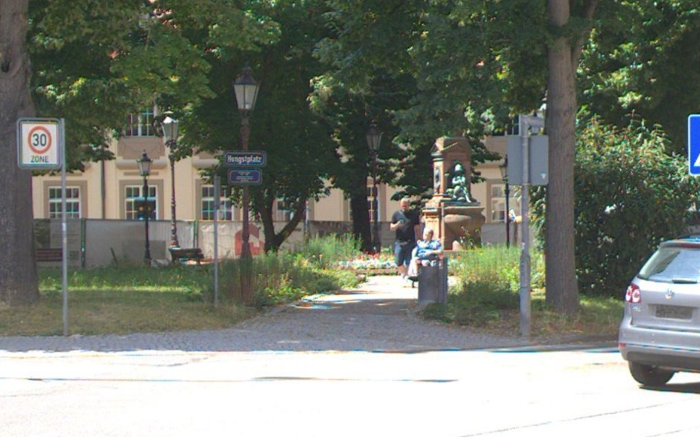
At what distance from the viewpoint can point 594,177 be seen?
4130 cm

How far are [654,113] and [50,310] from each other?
17.9 meters

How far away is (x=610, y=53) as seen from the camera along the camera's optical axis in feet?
138

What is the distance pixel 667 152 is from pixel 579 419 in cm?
2589

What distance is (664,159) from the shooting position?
47038mm

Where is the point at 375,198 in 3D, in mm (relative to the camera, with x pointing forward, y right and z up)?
(77349, 785, 582)

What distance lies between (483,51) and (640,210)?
7485 millimetres

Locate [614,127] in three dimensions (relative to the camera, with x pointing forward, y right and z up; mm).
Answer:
(47362, 4864, 1663)

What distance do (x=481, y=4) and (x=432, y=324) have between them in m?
4.99

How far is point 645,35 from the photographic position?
41572 mm

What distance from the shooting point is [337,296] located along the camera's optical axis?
46.0 meters

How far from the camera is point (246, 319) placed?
3829 cm

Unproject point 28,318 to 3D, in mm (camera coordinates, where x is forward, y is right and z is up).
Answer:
(36806, -4562, -1411)

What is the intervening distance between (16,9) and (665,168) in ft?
45.3

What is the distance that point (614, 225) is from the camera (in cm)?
4737

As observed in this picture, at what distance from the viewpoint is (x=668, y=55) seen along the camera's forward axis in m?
49.3

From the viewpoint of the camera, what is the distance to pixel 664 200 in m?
46.6
